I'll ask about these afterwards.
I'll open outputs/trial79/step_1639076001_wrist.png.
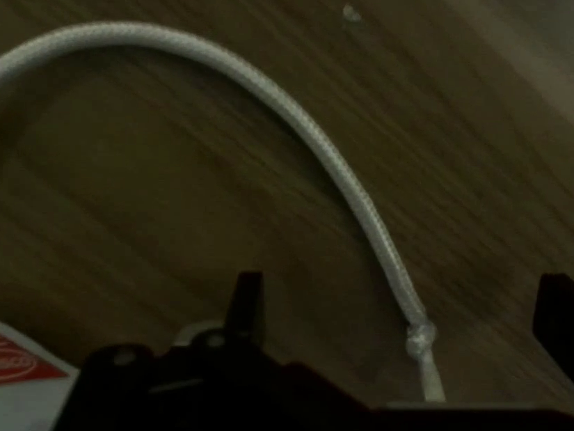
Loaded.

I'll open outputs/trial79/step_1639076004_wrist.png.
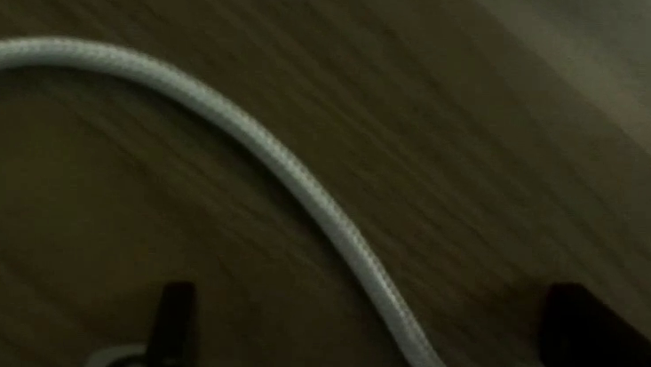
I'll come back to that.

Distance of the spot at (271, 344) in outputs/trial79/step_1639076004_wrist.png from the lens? The spot at (271, 344) in outputs/trial79/step_1639076004_wrist.png lies at roughly 16cm from the camera.
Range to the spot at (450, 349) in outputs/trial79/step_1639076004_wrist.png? The z-distance from the camera to the spot at (450, 349) in outputs/trial79/step_1639076004_wrist.png is 17cm.
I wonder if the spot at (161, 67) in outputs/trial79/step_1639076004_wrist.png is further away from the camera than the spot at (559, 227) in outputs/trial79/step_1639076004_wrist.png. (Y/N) N
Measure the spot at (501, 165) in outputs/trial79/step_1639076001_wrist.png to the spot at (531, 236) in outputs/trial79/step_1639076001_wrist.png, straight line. The spot at (531, 236) in outputs/trial79/step_1639076001_wrist.png lies at a distance from the spot at (501, 165) in outputs/trial79/step_1639076001_wrist.png of about 3cm.
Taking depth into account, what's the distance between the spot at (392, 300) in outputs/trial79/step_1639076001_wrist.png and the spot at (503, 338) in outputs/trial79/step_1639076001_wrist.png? In the real scene, the spot at (392, 300) in outputs/trial79/step_1639076001_wrist.png and the spot at (503, 338) in outputs/trial79/step_1639076001_wrist.png are separated by 4cm, point to point.
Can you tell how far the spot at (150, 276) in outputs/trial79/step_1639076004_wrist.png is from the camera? From the lens, the spot at (150, 276) in outputs/trial79/step_1639076004_wrist.png is about 16cm away.
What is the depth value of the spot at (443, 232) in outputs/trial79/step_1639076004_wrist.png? The camera depth at the spot at (443, 232) in outputs/trial79/step_1639076004_wrist.png is 16cm.
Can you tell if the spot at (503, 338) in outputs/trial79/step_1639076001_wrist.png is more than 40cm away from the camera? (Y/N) N
